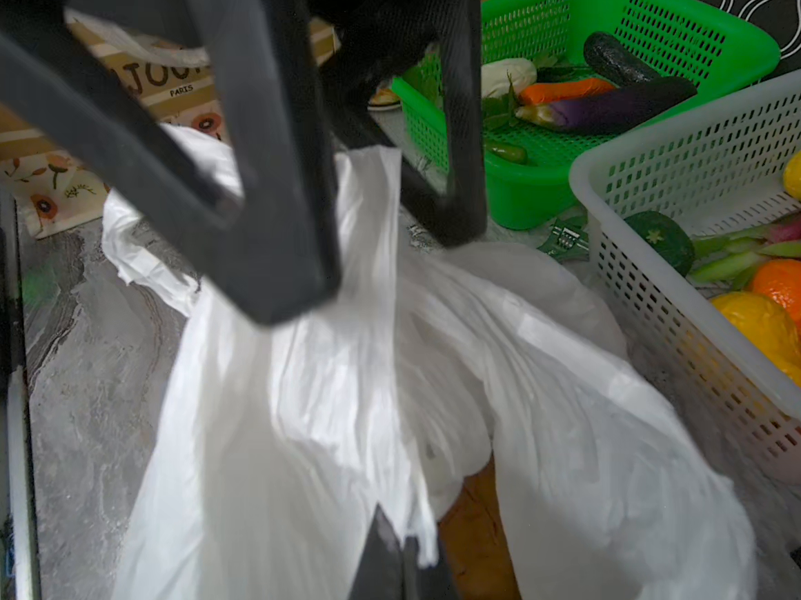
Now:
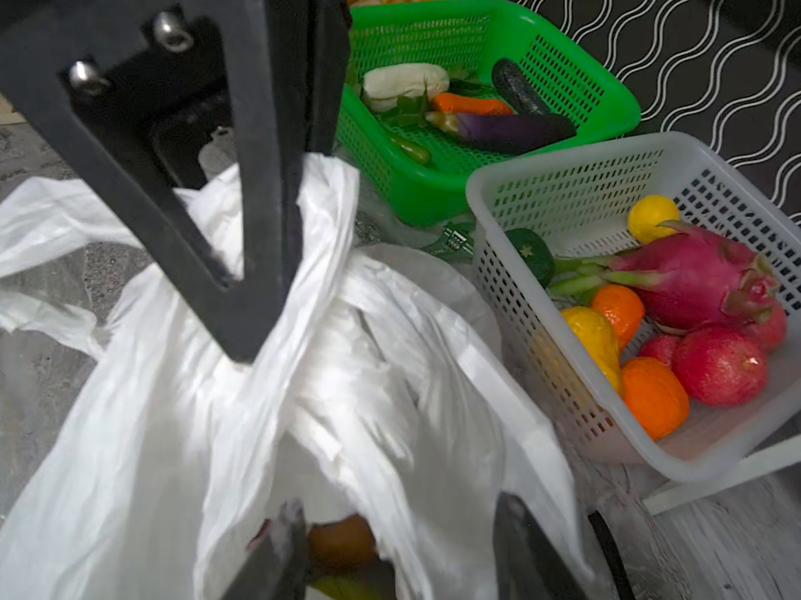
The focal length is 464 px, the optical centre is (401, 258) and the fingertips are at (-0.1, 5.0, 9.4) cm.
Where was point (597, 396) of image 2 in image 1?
[777, 401]
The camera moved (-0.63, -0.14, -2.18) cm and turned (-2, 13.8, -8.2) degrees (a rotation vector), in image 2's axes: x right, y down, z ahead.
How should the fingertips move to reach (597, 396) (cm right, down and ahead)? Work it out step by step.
Same point in image 1: (777, 401)
Lens distortion: small
With the camera's turn undone = (777, 401) rotated by (2, -13.8, 8.2) degrees = (599, 402)
Parallax in y = 402 − 396 = 6 px, too small to triangulate
Depth ≈ 29.7 cm
Right of the camera ≈ 12.6 cm
Down from the camera ≈ 8.3 cm
Offset = (right, down, depth) − fingertips = (12.6, 8.3, 29.7) − (-0.1, 5.0, 9.4) = (12.7, 3.3, 20.3) cm
Between the fingers? no
